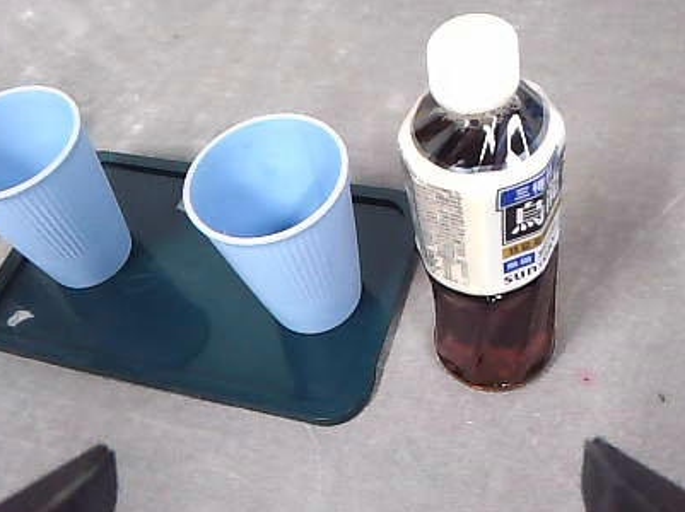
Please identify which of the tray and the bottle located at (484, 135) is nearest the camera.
The bottle

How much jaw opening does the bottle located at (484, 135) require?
5.9 centimetres

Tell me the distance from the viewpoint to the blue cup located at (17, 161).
46.6 centimetres

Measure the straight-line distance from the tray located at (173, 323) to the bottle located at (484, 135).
26.1 centimetres

